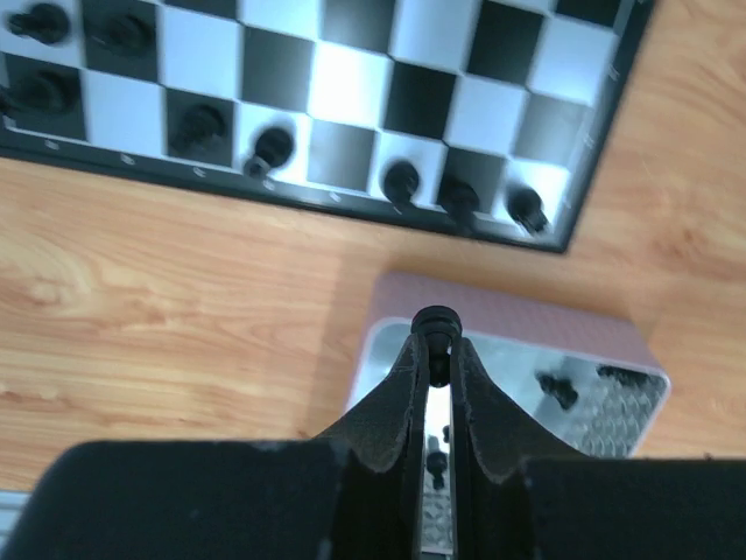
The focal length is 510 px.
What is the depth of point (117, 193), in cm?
25.3
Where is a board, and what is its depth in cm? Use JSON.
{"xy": [413, 113], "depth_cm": 23.0}
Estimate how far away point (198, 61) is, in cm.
21.3
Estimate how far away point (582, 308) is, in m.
0.310
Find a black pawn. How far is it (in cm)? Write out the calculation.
Position in the image: (276, 145)
Edge pixels: (258, 178), (284, 128)
Size in the image = √((284 - 258)² + (178 - 128)²) = 56 px
Actual size ≈ 2.6 cm
Depth = focal length × actual size / size in the image = 510 × 2.6 / 56 = 23.7 cm
